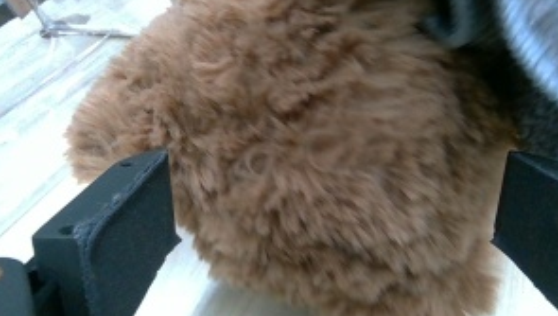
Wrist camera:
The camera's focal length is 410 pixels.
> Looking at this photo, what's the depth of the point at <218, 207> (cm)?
about 12.2 centimetres
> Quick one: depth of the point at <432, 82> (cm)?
about 10.5 centimetres
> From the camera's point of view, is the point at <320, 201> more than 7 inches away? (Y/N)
N
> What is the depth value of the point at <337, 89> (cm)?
about 10.7 centimetres
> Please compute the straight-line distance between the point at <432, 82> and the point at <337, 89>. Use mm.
about 25 millimetres
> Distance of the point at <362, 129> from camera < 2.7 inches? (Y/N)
N
